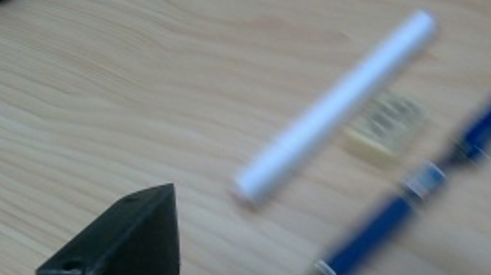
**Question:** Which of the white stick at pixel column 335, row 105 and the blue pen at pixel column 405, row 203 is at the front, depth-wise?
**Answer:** the blue pen

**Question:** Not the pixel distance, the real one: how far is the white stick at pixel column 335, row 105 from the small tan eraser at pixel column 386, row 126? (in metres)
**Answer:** approximately 0.026 m

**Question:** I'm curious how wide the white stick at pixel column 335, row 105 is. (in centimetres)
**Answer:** approximately 1.5 cm

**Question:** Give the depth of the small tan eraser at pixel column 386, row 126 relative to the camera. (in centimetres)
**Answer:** approximately 17.2 cm

